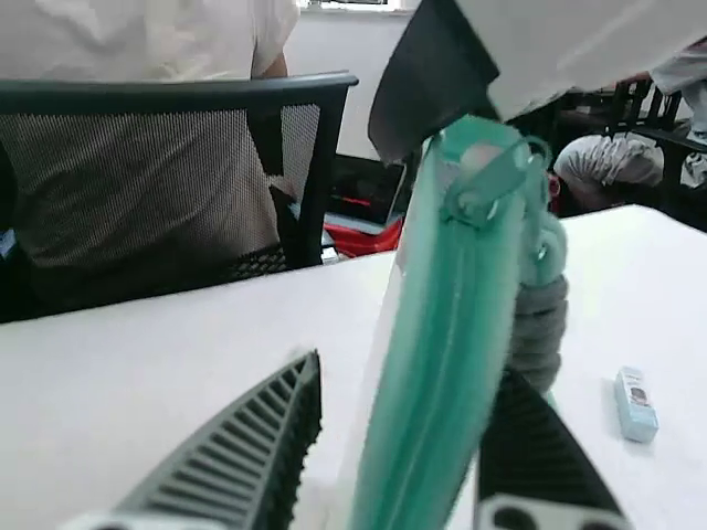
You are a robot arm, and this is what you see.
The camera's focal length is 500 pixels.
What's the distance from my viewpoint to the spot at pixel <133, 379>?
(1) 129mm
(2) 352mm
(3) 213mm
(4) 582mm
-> (2)
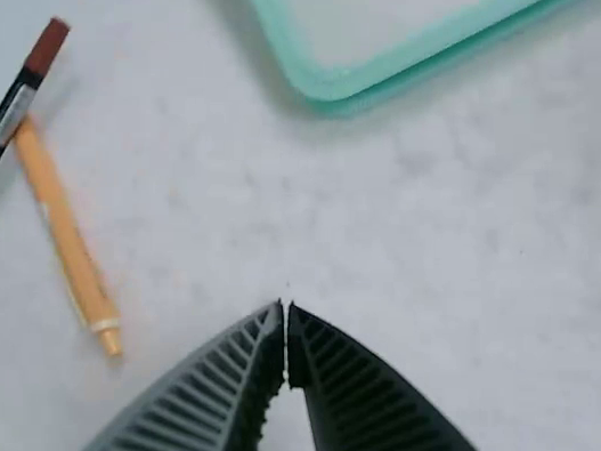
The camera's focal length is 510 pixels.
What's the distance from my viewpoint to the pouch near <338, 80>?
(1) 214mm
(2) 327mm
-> (1)
